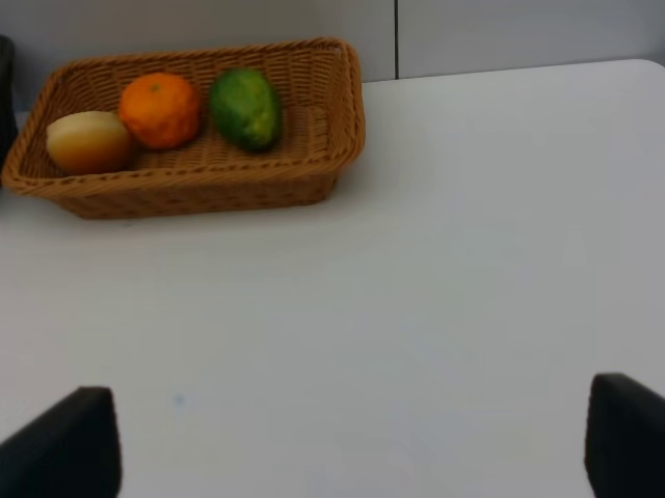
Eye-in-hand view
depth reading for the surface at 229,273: 49.1 cm.
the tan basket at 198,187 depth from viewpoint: 49.1 cm.
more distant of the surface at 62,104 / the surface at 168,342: The surface at 62,104.
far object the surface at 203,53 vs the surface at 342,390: The surface at 203,53.
